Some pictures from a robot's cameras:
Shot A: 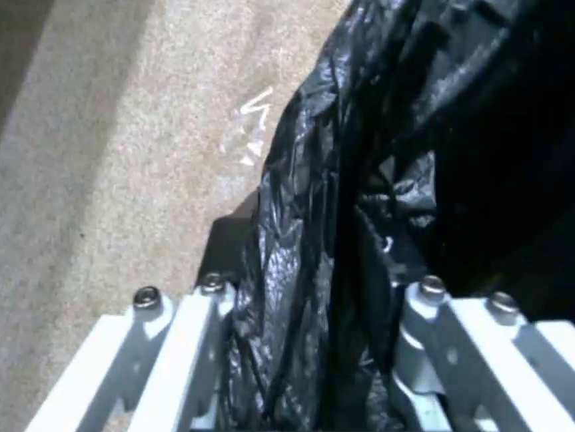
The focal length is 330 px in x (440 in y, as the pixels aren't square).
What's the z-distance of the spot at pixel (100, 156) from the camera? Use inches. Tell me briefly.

Depth: 13.9 inches.

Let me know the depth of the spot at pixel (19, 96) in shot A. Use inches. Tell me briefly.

14.8 inches or so.

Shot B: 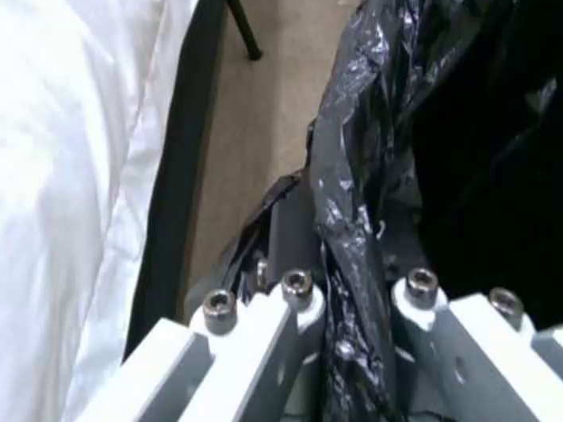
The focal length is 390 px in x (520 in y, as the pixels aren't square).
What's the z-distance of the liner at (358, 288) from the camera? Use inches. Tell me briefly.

3.5 inches from the camera.

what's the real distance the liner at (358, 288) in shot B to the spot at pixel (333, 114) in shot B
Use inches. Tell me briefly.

~1.5 inches

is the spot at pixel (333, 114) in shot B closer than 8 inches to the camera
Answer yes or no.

Yes

